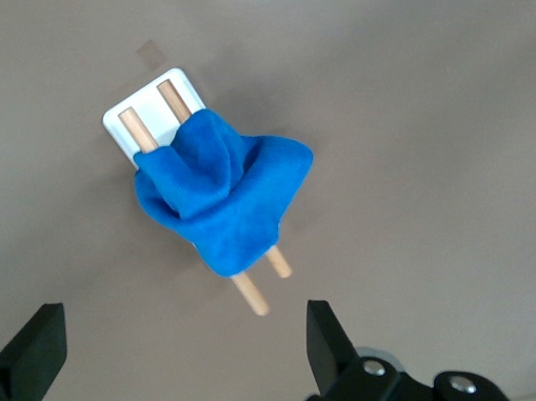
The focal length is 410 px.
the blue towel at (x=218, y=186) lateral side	Right.
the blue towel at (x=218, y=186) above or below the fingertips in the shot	Above.
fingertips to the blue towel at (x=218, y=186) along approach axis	0.20 m.
